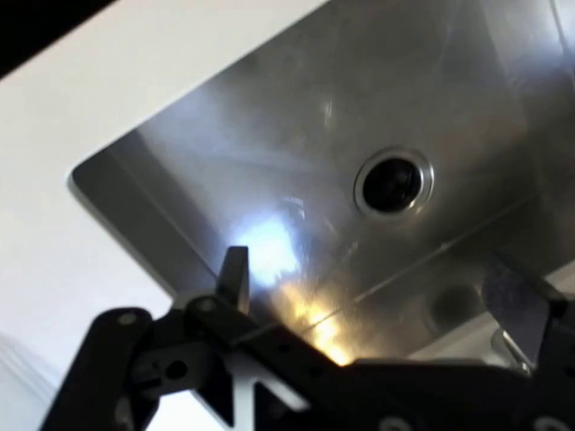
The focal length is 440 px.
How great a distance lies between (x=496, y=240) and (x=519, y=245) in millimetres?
29

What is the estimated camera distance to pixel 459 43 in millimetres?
510

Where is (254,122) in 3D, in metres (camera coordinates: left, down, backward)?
(0.038, -0.107, -0.506)

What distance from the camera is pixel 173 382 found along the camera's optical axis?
4.44 inches

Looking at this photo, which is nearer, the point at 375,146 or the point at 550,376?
the point at 550,376

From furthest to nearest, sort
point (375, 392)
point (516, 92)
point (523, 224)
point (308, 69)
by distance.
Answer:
point (523, 224) > point (516, 92) > point (308, 69) > point (375, 392)

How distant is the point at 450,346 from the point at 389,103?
0.995 ft

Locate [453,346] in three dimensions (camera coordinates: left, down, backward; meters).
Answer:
(-0.201, 0.159, -0.535)

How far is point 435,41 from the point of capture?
503mm

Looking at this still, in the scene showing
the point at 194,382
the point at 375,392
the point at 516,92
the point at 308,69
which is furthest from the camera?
the point at 516,92

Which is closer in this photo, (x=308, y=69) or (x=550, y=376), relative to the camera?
(x=550, y=376)

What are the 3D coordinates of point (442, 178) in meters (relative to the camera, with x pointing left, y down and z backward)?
(-0.208, -0.049, -0.591)

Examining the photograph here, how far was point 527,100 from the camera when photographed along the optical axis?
22.06 inches

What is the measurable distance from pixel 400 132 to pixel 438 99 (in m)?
0.059

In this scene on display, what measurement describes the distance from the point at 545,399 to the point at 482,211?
1.958 feet

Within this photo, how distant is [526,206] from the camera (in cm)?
63.0

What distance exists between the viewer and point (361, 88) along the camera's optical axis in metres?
0.513

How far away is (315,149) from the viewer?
1.759ft

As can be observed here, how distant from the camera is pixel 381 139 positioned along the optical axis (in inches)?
21.60

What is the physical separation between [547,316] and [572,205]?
23.30 inches

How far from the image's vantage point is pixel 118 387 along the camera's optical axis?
0.085 meters

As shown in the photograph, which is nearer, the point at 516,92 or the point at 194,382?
the point at 194,382

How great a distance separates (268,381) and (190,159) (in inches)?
17.66
